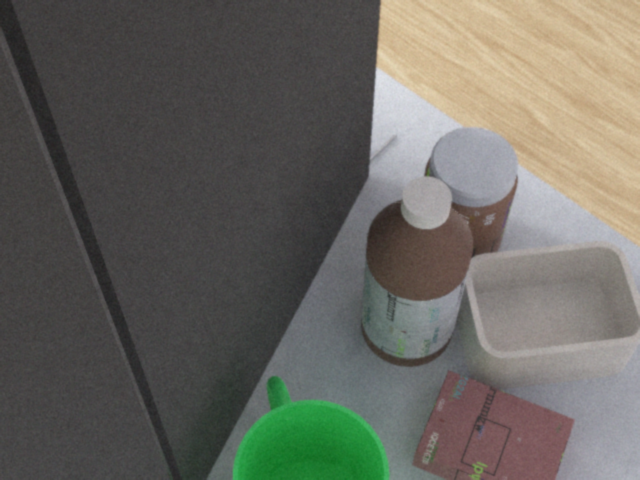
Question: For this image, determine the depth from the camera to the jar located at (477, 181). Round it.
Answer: 72 cm.

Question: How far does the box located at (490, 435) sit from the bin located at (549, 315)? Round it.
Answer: 12 cm.

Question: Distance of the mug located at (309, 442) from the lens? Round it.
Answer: 69 cm.

